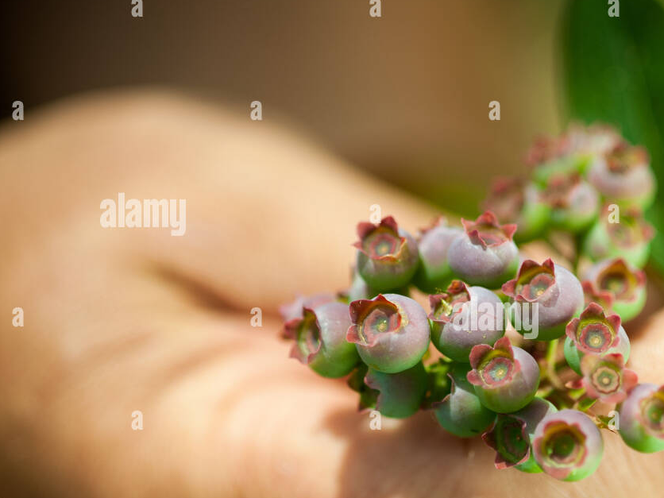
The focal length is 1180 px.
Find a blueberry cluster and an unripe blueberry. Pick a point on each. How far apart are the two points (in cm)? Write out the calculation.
Blueberry cluster: at (507, 314), depth ~ 14.9 cm
Unripe blueberry: at (388, 332), depth ~ 14.4 cm
Offset across the image ~ 1.5 cm
Depth offset = 14.9 - 14.4 = 0.5 cm
Distance = sqrt(offset across the image**2 + depth offset**2) = sqrt(1.5**2 + 0.5**2) = 1.6 cm
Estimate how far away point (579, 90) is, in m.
0.209
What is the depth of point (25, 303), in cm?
22.5
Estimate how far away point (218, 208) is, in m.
0.234
